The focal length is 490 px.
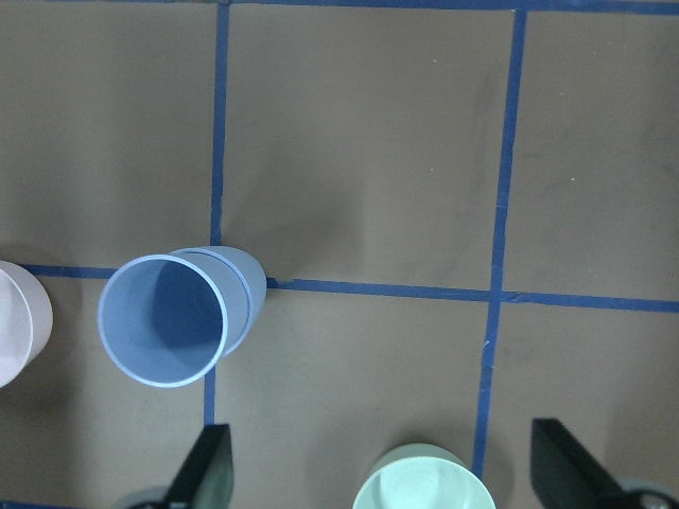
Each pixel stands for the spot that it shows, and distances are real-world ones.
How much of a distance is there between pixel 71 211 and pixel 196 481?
1.283ft

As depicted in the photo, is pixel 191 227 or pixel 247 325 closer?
pixel 247 325

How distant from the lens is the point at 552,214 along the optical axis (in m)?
0.41

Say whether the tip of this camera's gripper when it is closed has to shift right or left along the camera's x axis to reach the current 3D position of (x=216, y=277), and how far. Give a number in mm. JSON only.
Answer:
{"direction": "left", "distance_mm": 86}

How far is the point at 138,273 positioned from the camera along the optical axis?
31.2cm

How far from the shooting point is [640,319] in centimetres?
41.2

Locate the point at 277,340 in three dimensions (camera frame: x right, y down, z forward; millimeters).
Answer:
(-57, 76, 436)

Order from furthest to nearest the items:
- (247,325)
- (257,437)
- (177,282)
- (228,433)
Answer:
(257,437), (177,282), (247,325), (228,433)

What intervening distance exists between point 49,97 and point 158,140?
0.339 ft

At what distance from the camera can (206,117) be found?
0.42 meters

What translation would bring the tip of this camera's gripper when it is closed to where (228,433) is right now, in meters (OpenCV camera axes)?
(-0.045, -0.005, -0.015)

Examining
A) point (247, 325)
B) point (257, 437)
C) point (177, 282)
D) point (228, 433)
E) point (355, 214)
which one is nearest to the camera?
point (228, 433)

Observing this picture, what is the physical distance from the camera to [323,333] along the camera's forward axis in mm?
432

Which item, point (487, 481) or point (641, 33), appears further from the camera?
point (487, 481)

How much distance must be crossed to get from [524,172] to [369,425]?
25.5cm

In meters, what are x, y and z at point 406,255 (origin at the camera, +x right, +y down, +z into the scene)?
(0.055, 0.000, 0.419)

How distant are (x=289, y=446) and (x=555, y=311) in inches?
10.32

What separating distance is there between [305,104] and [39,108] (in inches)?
9.13

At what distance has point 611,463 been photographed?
0.43 m

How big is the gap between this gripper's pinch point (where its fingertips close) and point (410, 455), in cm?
26.9

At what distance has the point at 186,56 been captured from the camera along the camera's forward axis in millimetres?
412

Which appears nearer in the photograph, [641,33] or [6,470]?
[641,33]

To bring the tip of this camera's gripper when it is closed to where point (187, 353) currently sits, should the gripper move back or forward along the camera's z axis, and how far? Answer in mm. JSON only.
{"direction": "forward", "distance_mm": 176}

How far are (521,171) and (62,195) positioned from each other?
0.40 m

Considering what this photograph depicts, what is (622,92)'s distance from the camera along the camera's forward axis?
39.2 centimetres

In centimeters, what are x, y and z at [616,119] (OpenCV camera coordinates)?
(22.1, -10.9, 39.5)

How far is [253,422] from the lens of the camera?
44.6 centimetres
